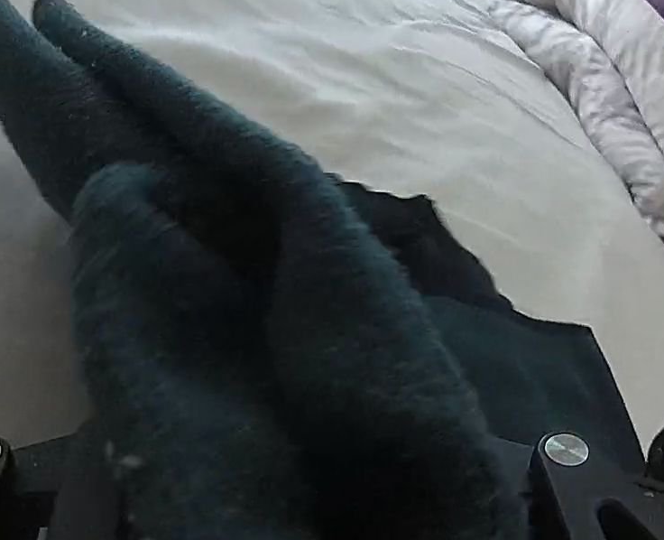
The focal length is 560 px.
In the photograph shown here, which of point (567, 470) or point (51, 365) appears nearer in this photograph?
point (567, 470)

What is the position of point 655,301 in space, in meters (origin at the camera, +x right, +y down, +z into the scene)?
(0.494, 0.070, 0.750)

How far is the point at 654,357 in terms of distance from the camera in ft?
2.01

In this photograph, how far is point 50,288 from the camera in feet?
0.70

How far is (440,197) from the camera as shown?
19.18 inches

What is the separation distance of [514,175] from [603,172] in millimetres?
488

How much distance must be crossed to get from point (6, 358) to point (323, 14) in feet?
1.77

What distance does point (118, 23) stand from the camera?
1.127 ft

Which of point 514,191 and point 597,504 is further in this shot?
point 514,191

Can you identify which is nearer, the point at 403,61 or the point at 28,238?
the point at 28,238

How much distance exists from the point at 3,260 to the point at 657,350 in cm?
72.0

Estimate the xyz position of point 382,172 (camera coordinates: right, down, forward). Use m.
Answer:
(0.042, -0.079, 0.448)

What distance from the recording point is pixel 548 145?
0.84 meters

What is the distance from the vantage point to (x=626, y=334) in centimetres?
59.4

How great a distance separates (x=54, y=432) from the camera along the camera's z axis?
0.599 feet

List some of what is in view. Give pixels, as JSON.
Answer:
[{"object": "dark green knit sweater", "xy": [287, 312]}]

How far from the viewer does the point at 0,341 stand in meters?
0.19

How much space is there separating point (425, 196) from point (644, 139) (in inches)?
33.42
